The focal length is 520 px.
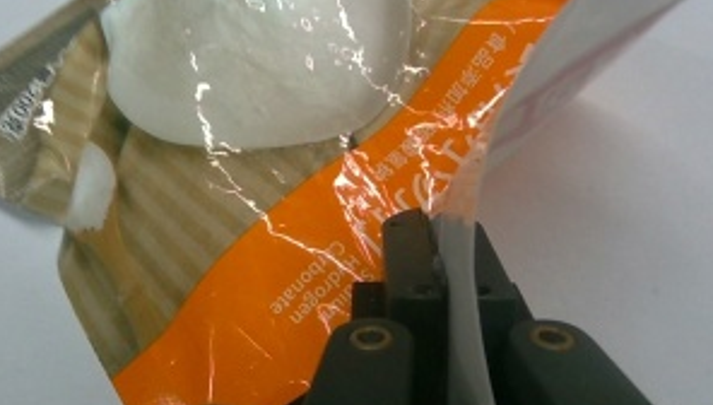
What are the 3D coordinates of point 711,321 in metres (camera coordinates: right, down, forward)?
(0.097, 0.033, 0.137)

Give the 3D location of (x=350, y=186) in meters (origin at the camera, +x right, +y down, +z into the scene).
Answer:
(-0.001, -0.004, 0.129)

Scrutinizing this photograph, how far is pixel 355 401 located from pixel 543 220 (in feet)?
0.35

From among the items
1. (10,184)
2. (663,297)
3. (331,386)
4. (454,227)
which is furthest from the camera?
(10,184)

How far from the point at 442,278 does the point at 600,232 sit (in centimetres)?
8.3

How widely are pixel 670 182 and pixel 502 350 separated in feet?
0.36

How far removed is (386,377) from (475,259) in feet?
0.11

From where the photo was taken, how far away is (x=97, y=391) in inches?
5.72

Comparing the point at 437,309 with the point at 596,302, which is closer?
the point at 437,309

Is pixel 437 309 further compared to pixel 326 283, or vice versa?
pixel 326 283

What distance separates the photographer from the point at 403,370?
6.8 cm

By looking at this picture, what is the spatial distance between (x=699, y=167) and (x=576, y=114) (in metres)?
0.04

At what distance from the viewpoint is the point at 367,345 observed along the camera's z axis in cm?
7.4

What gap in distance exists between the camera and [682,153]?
156 mm

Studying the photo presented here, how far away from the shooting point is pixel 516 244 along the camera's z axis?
15.0cm

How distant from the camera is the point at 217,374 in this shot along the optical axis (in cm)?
10.4

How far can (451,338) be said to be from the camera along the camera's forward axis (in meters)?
0.08

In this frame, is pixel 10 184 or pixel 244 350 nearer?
pixel 244 350

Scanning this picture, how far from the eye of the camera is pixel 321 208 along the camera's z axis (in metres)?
0.12

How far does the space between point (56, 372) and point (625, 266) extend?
164mm

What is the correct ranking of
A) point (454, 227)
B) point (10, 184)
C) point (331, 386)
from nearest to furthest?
1. point (331, 386)
2. point (454, 227)
3. point (10, 184)

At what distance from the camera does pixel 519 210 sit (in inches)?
6.06

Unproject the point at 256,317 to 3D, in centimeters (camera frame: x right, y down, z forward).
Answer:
(-2.1, 2.4, 10.9)
